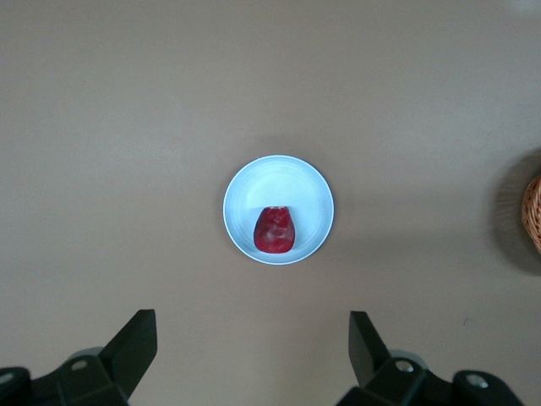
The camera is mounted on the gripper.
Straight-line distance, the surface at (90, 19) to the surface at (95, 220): 14.2 inches.
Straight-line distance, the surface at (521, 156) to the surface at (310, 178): 15.6 inches.
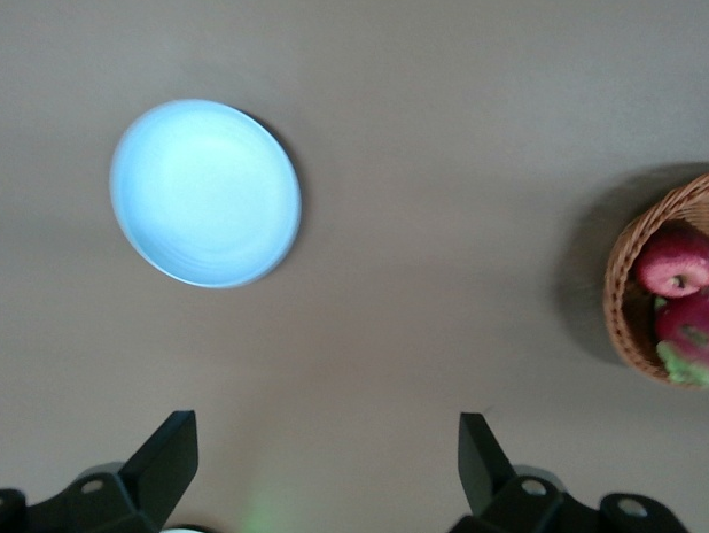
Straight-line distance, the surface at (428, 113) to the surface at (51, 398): 23.5 inches.
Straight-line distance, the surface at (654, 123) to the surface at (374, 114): 11.7 inches.
